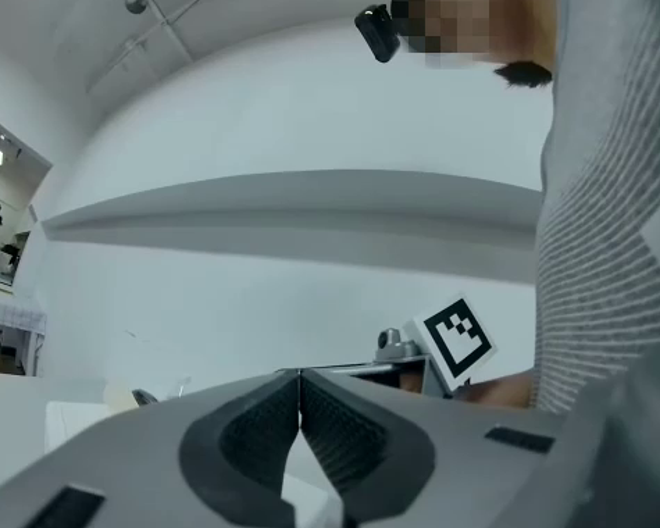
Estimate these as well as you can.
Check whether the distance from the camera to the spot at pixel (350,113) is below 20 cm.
No.

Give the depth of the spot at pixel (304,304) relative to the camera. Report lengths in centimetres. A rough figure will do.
Its depth is about 50 cm.

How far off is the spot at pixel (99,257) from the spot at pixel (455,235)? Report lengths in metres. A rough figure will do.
Straight line: 1.55 m.

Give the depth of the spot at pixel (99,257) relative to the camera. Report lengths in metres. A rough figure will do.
It's about 0.72 m away.

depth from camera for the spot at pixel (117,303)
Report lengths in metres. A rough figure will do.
Roughly 0.61 m.

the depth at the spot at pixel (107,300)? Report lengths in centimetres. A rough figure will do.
Estimated at 62 cm.

